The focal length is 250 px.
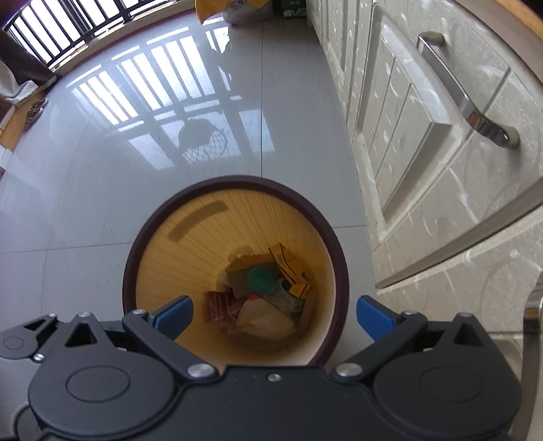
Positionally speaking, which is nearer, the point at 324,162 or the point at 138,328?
the point at 138,328

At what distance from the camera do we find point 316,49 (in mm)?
727

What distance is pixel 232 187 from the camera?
0.284 metres

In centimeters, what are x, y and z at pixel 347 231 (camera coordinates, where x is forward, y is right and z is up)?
(51.0, 14.4, 0.9)

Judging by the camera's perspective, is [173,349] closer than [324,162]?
Yes

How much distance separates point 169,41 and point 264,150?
1.008 meters

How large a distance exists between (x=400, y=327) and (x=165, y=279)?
30.9cm

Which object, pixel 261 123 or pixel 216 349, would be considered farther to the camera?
pixel 261 123

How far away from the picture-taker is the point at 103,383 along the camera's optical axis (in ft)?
0.138

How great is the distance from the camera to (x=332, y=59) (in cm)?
52.4

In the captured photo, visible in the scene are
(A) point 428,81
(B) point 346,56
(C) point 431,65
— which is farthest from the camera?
(B) point 346,56

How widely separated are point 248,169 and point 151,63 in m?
0.884

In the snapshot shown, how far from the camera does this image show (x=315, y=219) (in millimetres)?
249

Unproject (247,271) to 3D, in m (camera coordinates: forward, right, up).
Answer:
(0.435, -0.052, -0.063)

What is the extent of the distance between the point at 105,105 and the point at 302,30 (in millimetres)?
915

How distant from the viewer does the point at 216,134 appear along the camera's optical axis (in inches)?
25.39

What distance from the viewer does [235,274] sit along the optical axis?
43.4cm

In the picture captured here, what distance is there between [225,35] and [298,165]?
83.0 centimetres

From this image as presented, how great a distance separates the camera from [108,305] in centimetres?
52.9

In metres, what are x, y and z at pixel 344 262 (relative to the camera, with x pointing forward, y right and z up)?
(0.233, 0.063, -0.025)

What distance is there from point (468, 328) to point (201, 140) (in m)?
0.708

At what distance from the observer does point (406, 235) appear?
0.839 feet

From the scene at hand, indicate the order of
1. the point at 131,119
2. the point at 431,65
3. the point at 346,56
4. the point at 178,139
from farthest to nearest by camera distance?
1. the point at 131,119
2. the point at 178,139
3. the point at 346,56
4. the point at 431,65
